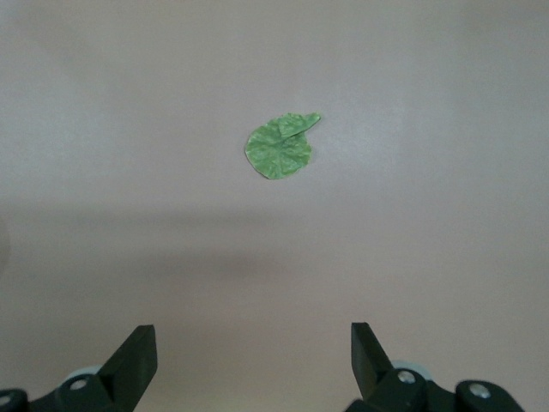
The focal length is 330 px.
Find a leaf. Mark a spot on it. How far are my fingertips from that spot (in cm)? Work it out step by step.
Where the fingertips would meet: at (254, 328), depth ≈ 16.4 cm
Leaf: at (279, 149), depth ≈ 60.4 cm
Forward = object depth - fingertip depth = 60.4 - 16.4 = 44.0 cm
Right of the fingertips ≈ 1.5 cm
Down from the fingertips ≈ -16.4 cm
Total distance = √(forward² + right² + down²) = √(44.0² + 1.5² + (-16.4)²) = 47.0 cm
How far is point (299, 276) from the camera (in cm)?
63.1
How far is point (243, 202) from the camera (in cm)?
61.8
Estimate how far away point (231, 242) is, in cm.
62.8
